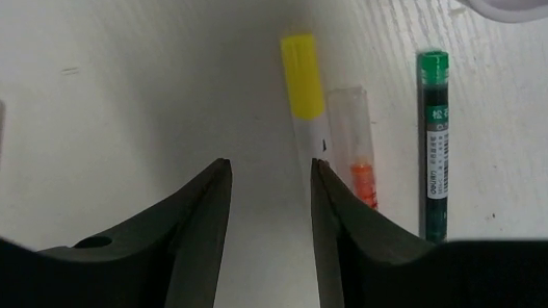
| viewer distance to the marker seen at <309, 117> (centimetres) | 16 |
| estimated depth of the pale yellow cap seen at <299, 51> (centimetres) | 15 |
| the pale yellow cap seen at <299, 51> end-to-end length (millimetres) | 34 |
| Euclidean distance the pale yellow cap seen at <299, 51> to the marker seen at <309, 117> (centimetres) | 3 |
